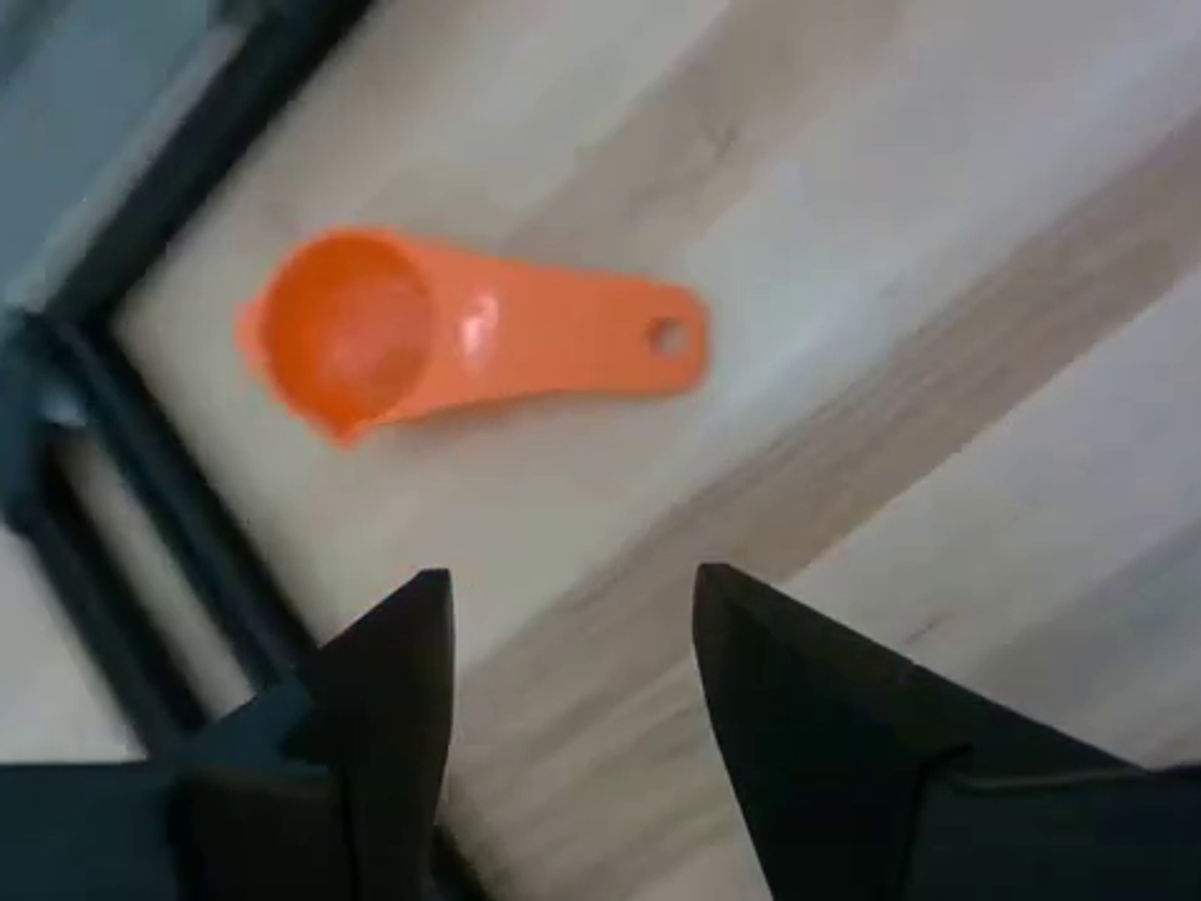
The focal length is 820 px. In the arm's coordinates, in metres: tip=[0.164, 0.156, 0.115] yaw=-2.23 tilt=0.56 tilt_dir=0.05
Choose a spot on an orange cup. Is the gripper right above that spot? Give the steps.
Orange cup: pixel (449, 333)
Spot straight below the gripper: (708, 557)
Offset right in the image ≈ -0.066 m
Offset up in the image ≈ 0.064 m
Image right, in the arm's axes = (cos(yaw), sin(yaw)) = (cos(-2.23), sin(-2.23)) = (-0.612, -0.790)
Image up, in the arm's axes = (-sin(yaw), cos(yaw)) = (0.790, -0.612)
Move = offset right × image right + offset up × image up = -0.066 × (-0.612, -0.790) + 0.064 × (0.790, -0.612) = (0.091, 0.013) m
Goal = tip + move = (0.164, 0.156) + (0.091, 0.013) = (0.255, 0.169) m
Length of the move = √(0.091² + 0.013²) = 0.092 m
Lined up (within 0.02 m)? 0.092 ≥ 0.02, so no
